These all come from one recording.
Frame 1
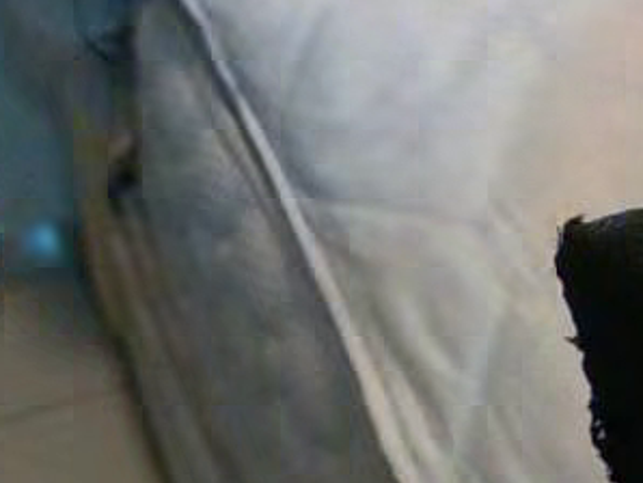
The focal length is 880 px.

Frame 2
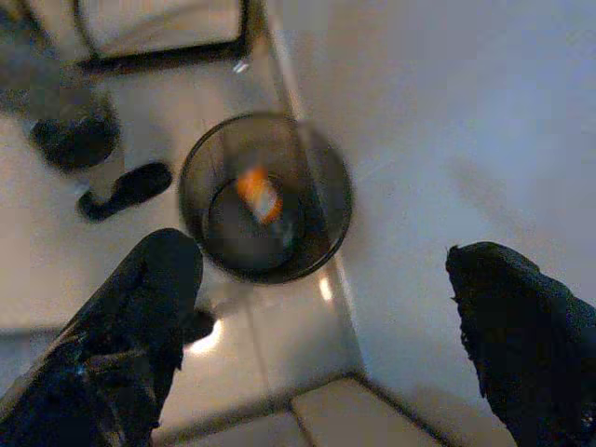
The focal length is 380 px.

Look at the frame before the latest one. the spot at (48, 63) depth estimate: 64 centimetres
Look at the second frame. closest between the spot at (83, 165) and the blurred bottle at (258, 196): the spot at (83, 165)
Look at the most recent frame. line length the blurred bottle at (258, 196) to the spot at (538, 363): 65 centimetres
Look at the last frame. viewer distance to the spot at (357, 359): 71 centimetres
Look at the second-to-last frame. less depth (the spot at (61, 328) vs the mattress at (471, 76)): the mattress at (471, 76)
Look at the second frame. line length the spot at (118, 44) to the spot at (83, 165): 37 centimetres
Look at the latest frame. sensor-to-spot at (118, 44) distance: 68 centimetres
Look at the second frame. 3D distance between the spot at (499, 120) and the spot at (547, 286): 25 centimetres
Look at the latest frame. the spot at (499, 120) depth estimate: 28 centimetres
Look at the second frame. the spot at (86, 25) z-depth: 60 centimetres
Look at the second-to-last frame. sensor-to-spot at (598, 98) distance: 39 centimetres
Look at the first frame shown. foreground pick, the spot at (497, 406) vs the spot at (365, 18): the spot at (497, 406)
